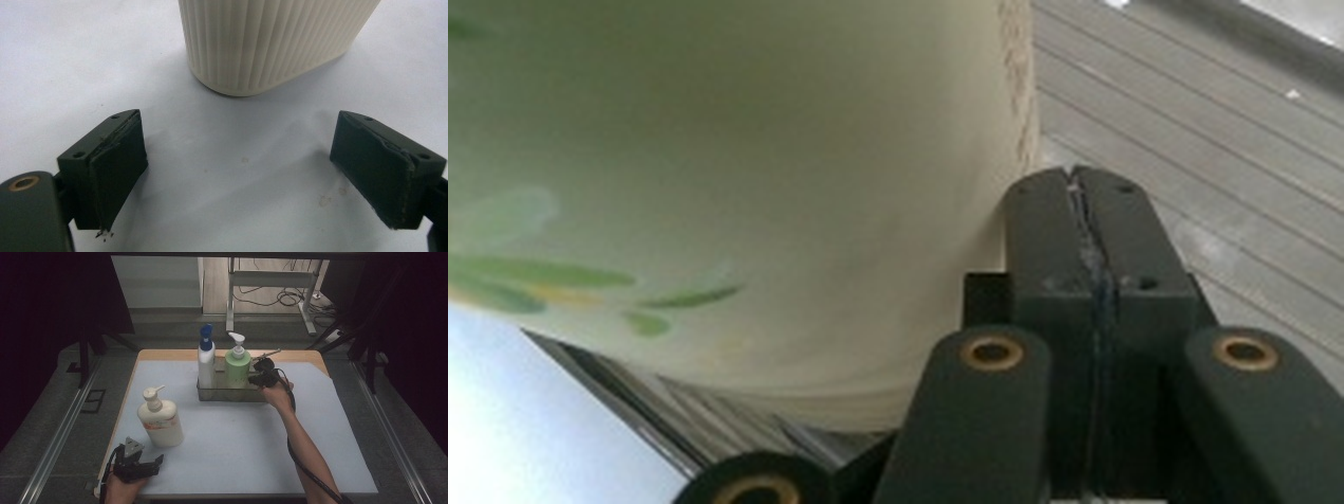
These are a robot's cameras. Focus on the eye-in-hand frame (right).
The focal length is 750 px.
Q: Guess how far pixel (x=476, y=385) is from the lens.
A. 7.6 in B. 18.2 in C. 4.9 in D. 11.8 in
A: A
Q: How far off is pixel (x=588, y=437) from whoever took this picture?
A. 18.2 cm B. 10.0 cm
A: A
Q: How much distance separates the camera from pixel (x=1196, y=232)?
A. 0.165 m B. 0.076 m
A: A
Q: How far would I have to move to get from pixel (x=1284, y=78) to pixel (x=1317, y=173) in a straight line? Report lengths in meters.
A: 0.027 m
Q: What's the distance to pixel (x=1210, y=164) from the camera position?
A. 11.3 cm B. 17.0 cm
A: B
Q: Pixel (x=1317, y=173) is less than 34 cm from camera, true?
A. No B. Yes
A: B
